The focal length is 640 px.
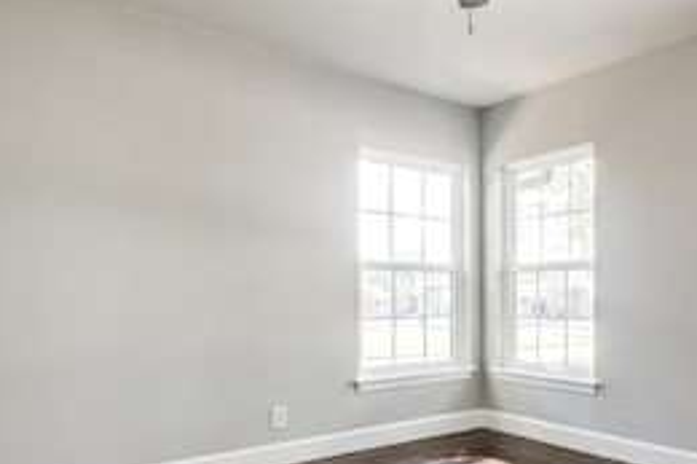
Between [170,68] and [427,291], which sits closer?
[170,68]

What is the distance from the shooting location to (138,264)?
3797mm

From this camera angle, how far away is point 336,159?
14.5 feet

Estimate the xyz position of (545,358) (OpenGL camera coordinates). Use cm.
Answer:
(146, -92, -439)

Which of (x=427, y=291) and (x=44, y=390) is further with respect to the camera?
(x=427, y=291)

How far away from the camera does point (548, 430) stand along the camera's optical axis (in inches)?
165

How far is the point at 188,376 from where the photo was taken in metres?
3.85

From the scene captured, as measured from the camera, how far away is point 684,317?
3.33 metres

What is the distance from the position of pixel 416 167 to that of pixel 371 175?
40 centimetres

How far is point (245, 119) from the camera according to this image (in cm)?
415

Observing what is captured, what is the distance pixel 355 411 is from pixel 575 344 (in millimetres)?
1583

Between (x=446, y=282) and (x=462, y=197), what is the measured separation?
69 cm

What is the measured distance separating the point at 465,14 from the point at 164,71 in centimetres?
167

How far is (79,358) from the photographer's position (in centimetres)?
362

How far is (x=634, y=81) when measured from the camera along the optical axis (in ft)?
12.5

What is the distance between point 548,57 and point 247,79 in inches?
72.1

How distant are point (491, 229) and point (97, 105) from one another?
105 inches

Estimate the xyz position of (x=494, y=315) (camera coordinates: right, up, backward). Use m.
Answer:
(1.18, -0.66, -4.82)

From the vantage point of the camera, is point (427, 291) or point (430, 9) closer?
point (430, 9)

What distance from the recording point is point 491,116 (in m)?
4.99

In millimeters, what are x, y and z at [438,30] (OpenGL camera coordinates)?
(559, 1108, -3703)
